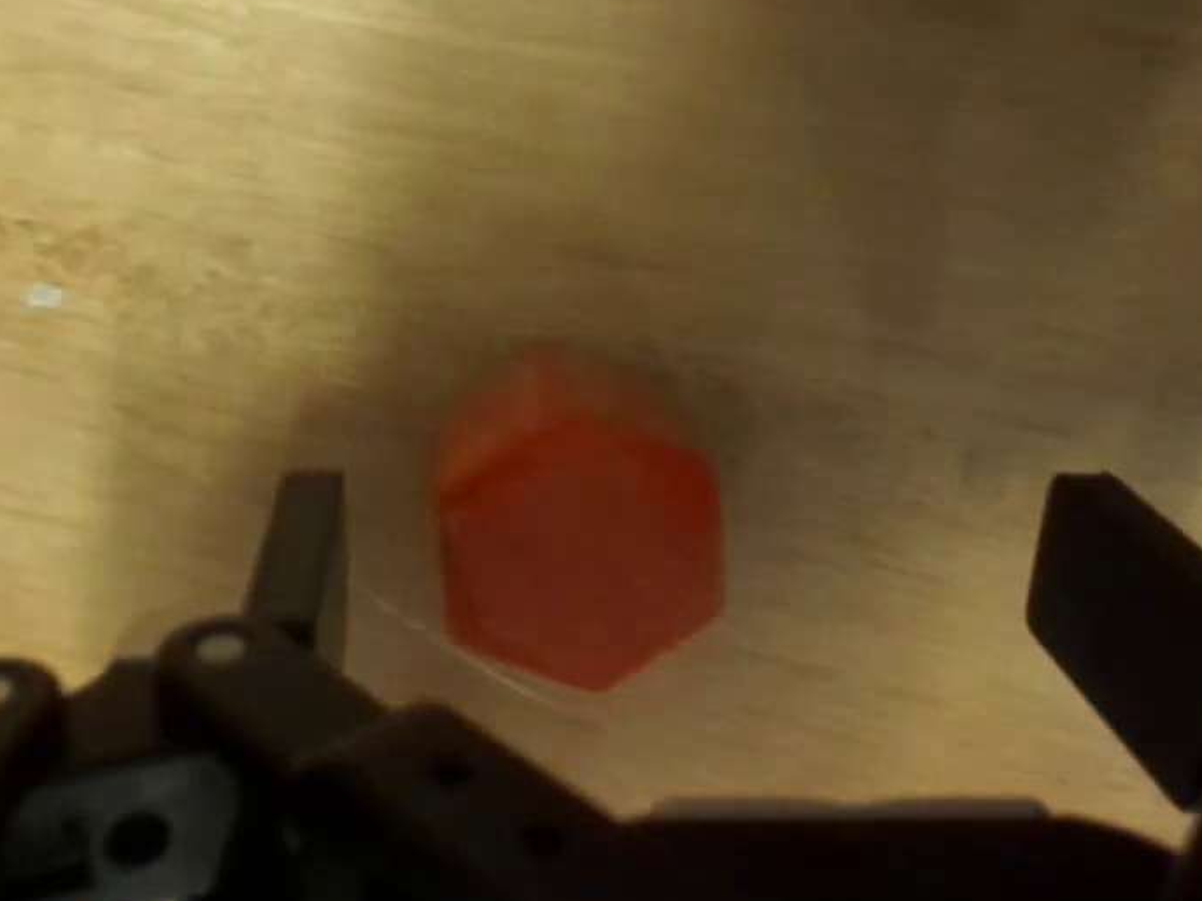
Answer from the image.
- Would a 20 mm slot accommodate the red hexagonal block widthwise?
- No
